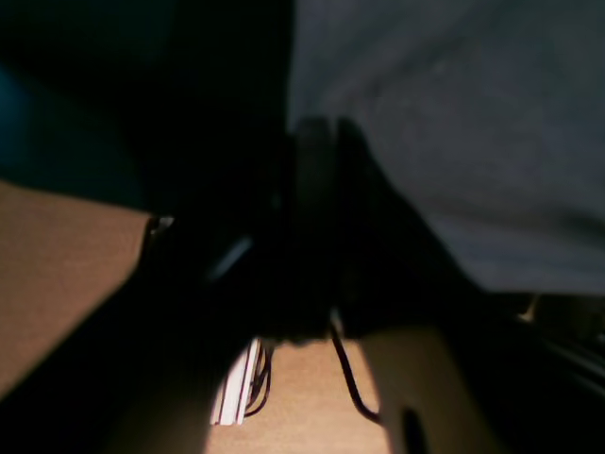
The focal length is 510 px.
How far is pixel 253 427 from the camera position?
99.7cm

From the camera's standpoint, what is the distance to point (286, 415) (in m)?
1.015

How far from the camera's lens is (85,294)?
0.842 m

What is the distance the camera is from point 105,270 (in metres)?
0.843

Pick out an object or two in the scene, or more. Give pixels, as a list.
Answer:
- shirt fabric (593,45)
